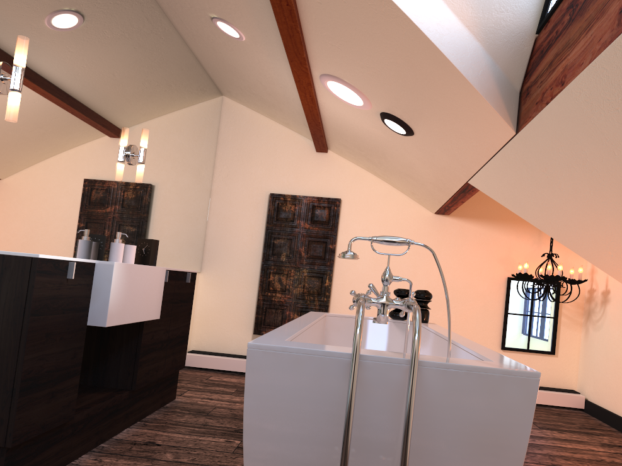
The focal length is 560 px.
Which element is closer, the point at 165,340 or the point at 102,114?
the point at 102,114

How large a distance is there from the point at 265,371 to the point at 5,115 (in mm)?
1519

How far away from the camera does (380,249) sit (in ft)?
16.4

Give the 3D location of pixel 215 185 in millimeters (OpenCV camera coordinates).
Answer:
(-880, -438, 5189)

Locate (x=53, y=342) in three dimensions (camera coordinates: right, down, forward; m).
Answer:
(-0.94, 0.40, 2.02)

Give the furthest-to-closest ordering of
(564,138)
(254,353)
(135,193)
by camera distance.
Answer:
(135,193)
(564,138)
(254,353)

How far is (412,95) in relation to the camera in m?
2.79

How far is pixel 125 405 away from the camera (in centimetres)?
281

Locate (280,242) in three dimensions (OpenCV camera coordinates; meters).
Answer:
(-0.28, 0.08, 5.00)

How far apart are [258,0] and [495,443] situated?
7.44ft

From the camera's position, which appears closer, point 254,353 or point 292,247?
point 254,353

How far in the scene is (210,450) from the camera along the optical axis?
2633mm

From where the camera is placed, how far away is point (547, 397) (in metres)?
4.52

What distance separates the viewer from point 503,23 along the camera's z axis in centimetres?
228

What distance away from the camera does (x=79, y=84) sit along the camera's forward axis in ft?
9.04

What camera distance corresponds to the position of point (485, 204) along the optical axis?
16.3 feet

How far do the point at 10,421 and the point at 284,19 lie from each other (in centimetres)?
202

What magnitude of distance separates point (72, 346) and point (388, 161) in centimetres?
280

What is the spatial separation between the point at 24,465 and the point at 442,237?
12.4 feet

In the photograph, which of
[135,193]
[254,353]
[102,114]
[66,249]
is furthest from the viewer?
[135,193]

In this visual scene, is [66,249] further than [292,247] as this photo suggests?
No

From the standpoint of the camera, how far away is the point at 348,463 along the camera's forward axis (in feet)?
4.86

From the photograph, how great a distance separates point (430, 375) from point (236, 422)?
1.96 m
